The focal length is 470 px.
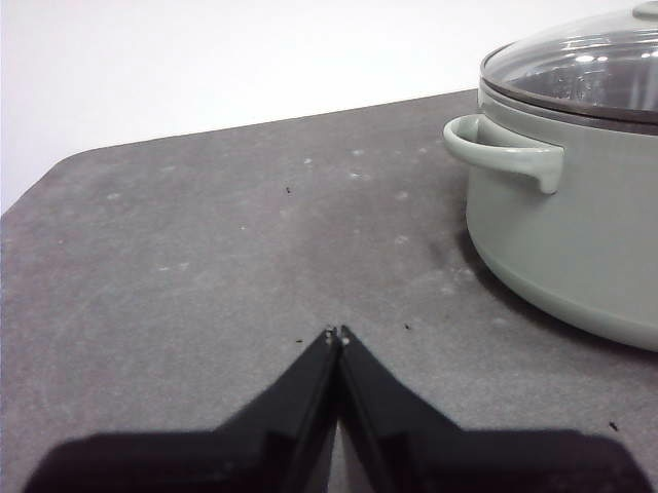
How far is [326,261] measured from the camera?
39.0 centimetres

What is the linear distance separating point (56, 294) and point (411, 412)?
39.9cm

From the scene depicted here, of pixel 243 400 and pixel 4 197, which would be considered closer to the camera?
pixel 243 400

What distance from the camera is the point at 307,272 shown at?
378mm

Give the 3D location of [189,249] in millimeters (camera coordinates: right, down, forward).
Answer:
(-137, 2, 436)

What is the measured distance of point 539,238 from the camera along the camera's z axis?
25.7 cm

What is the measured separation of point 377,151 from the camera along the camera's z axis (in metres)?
0.591

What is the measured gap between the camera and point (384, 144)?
610 mm

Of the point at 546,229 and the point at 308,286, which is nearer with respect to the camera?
the point at 546,229

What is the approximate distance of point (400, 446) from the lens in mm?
60

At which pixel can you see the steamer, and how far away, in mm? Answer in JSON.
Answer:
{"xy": [576, 226], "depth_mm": 236}

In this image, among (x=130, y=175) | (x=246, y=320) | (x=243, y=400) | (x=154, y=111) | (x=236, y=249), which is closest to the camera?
(x=243, y=400)

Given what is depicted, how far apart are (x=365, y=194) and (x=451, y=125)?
0.224m

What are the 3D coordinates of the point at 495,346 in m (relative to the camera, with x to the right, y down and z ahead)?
(0.096, 0.061, 0.284)

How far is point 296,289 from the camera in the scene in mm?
360

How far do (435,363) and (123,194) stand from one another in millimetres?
454

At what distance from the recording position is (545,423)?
0.776 ft

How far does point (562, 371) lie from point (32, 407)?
0.316 metres
